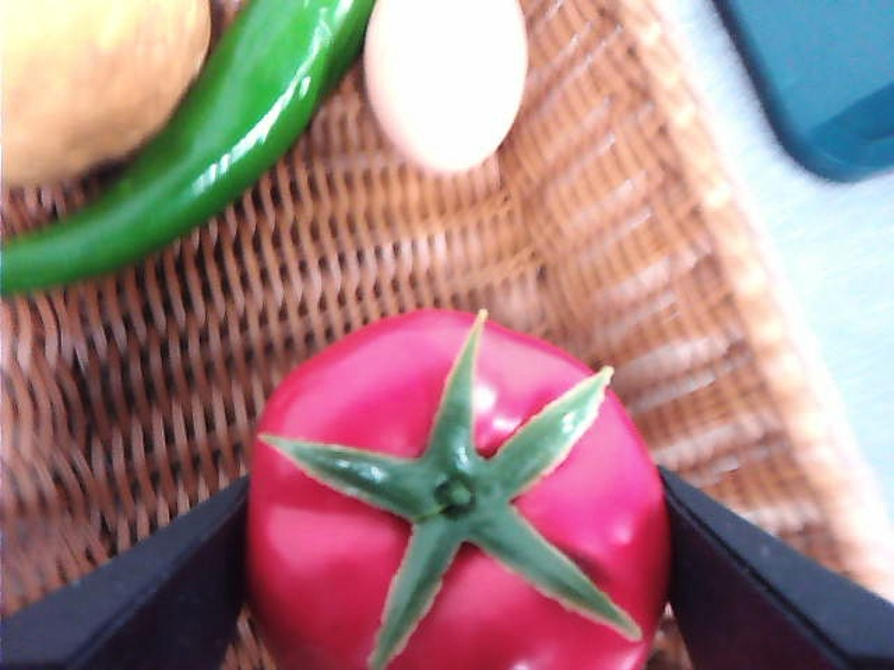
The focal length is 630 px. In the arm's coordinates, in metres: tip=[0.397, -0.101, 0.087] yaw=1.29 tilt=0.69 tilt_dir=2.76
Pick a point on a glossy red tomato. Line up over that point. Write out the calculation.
Glossy red tomato: pixel (461, 503)
Going straight down, the gripper lands at: (462, 488)
Gap right in the picture: about -0.002 m
Gap up in the picture: about -0.004 m
Picture right, in the arm's axes = (cos(yaw), sin(yaw)) = (cos(1.29), sin(1.29)) = (0.277, 0.961)
Picture up, in the arm's axes = (-sin(yaw), cos(yaw)) = (-0.961, 0.277)
Move = gap right * picture right + gap up * picture up = -0.002 * (0.277, 0.961) + (-0.004) * (-0.961, 0.277) = (0.003, -0.003) m
Target = tip + move = (0.397, -0.101) + (0.003, -0.003) = (0.400, -0.104) m
Distance to move = sqrt(0.003^2 + (-0.003)^2) = 0.004 m
Already lined up (within 0.02 m)? 0.004 < 0.02, so yes
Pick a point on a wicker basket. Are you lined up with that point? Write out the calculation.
Wicker basket: pixel (421, 239)
Going straight down, the gripper lands at: (462, 488)
Gap right in the picture: about -0.009 m
Gap up in the picture: about 0.077 m
Picture right, in the arm's axes = (cos(yaw), sin(yaw)) = (cos(1.29), sin(1.29)) = (0.277, 0.961)
Picture up, in the arm's axes = (-sin(yaw), cos(yaw)) = (-0.961, 0.277)
Move = gap right * picture right + gap up * picture up = -0.009 * (0.277, 0.961) + 0.077 * (-0.961, 0.277) = (-0.076, 0.013) m
Target = tip + move = (0.397, -0.101) + (-0.076, 0.013) = (0.321, -0.088) m
Distance to move = sqrt((-0.076)^2 + 0.013^2) = 0.077 m
Lined up (within 0.02 m)? 0.077 >= 0.02, so no
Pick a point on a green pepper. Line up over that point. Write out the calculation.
Green pepper: pixel (211, 140)
Going straight down, the gripper lands at: (462, 488)
Gap right in the picture: about -0.062 m
Gap up in the picture: about 0.089 m
Picture right, in the arm's axes = (cos(yaw), sin(yaw)) = (cos(1.29), sin(1.29)) = (0.277, 0.961)
Picture up, in the arm's axes = (-sin(yaw), cos(yaw)) = (-0.961, 0.277)
Move = gap right * picture right + gap up * picture up = -0.062 * (0.277, 0.961) + 0.089 * (-0.961, 0.277) = (-0.103, -0.035) m
Target = tip + move = (0.397, -0.101) + (-0.103, -0.035) = (0.294, -0.136) m
Distance to move = sqrt((-0.103)^2 + (-0.035)^2) = 0.109 m
Already lined up (within 0.02 m)? 0.109 >= 0.02, so no
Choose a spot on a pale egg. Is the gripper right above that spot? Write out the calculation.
Pale egg: pixel (446, 70)
Going straight down, the gripper lands at: (462, 488)
Gap right in the picture: about -0.003 m
Gap up in the picture: about 0.105 m
Picture right, in the arm's axes = (cos(yaw), sin(yaw)) = (cos(1.29), sin(1.29)) = (0.277, 0.961)
Picture up, in the arm's axes = (-sin(yaw), cos(yaw)) = (-0.961, 0.277)
Move = gap right * picture right + gap up * picture up = -0.003 * (0.277, 0.961) + 0.105 * (-0.961, 0.277) = (-0.102, 0.026) m
Target = tip + move = (0.397, -0.101) + (-0.102, 0.026) = (0.295, -0.075) m
Distance to move = sqrt((-0.102)^2 + 0.026^2) = 0.105 m
Lined up (within 0.02 m)? 0.105 >= 0.02, so no
